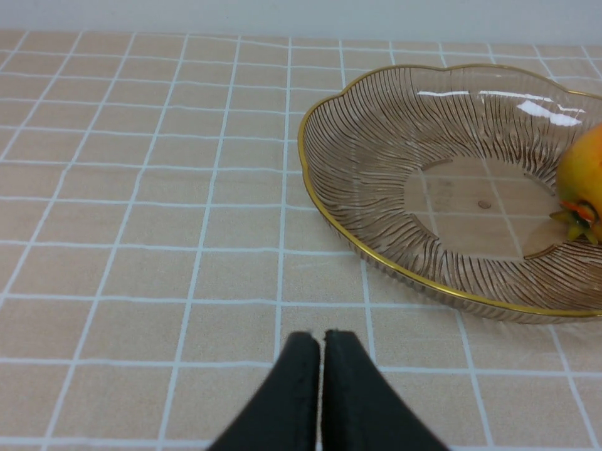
Seen from the camera, the surface at column 279, row 425 lies at a depth of 3 inches.
Seen from the camera, the surface at column 273, row 232 lies at a depth of 13 inches.
Along the camera's viewing axis, the surface at column 153, row 88 is 18 inches out.
